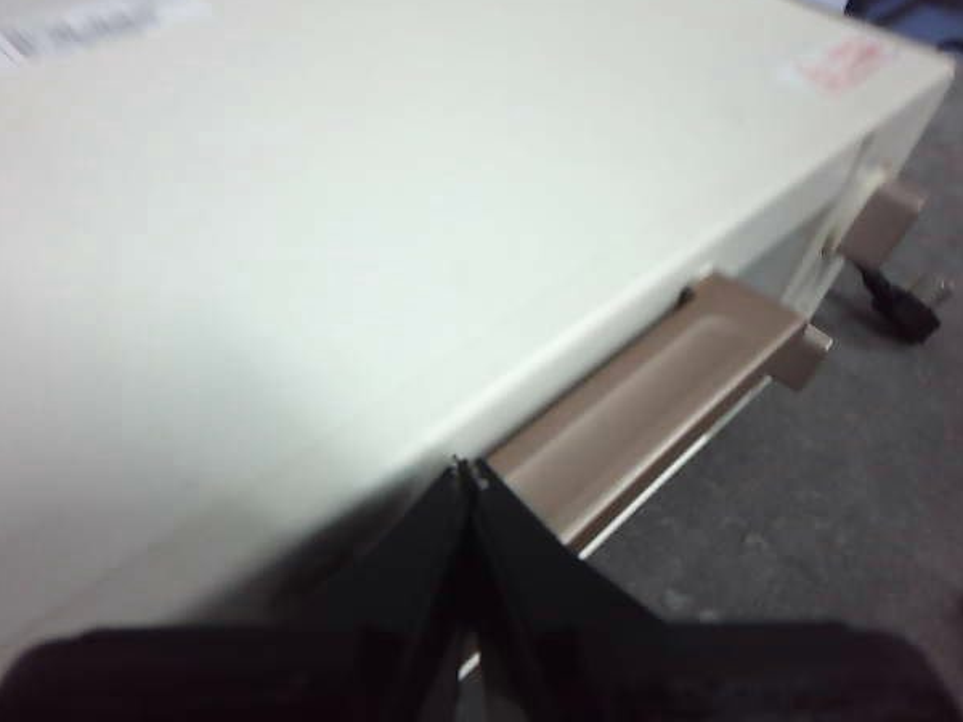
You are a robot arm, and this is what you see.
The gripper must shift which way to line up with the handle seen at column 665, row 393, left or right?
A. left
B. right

B. right

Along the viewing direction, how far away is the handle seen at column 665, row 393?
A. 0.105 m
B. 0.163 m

B. 0.163 m

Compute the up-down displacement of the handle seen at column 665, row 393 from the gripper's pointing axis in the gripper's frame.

Up 0.002 m.

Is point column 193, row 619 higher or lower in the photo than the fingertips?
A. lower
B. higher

A. lower

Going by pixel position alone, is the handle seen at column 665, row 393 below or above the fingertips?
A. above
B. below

A. above

